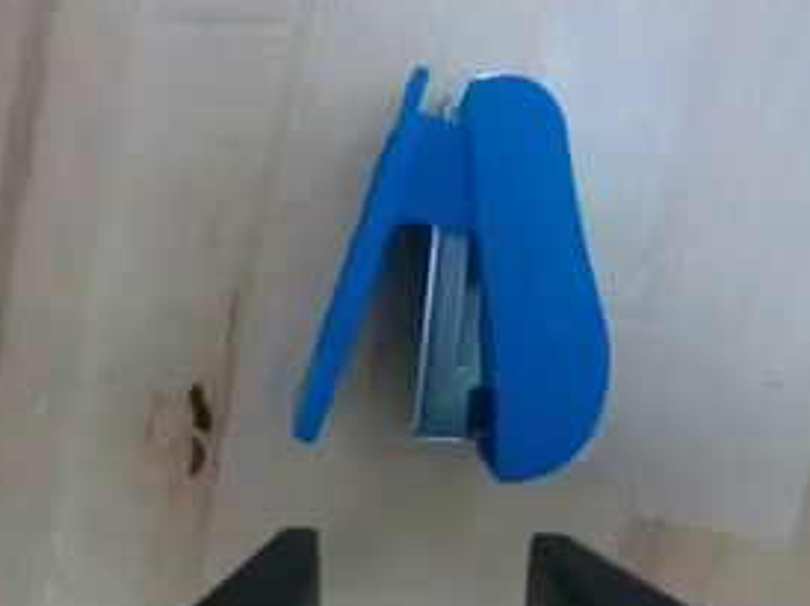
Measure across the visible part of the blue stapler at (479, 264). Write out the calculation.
Actual size: about 3.6 cm
Edges: (443, 438), (518, 79)
Apparent size = sqrt((518 - 443)^2 + (438 - 79)^2) = 367 px
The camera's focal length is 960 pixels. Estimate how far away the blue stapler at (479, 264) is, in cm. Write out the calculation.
Depth = focal length * actual size / apparent size = 960 * 3.6 / 367 = 9.4 cm
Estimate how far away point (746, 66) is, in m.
0.10
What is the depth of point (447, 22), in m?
0.10
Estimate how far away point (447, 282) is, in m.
0.10
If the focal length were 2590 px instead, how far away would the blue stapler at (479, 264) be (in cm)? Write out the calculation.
Depth = focal length * actual size / apparent size = 2590 * 3.6 / 367 = 25.4 cm
